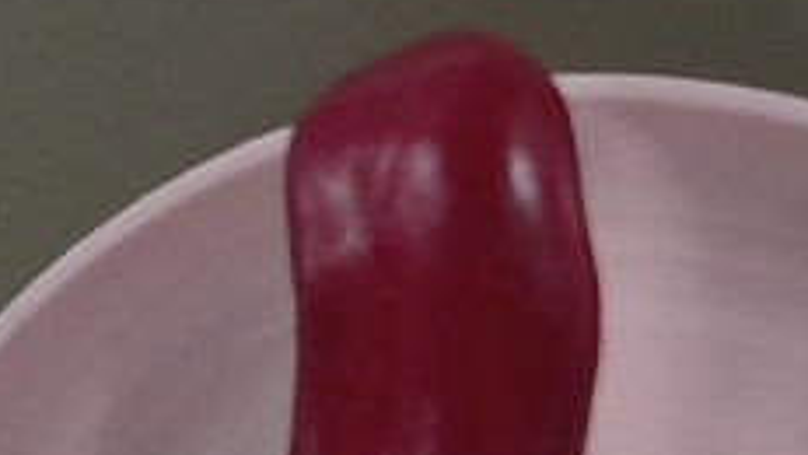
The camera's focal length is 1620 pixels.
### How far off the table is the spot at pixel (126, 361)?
1.8 cm

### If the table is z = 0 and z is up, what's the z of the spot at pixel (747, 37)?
0.0 cm

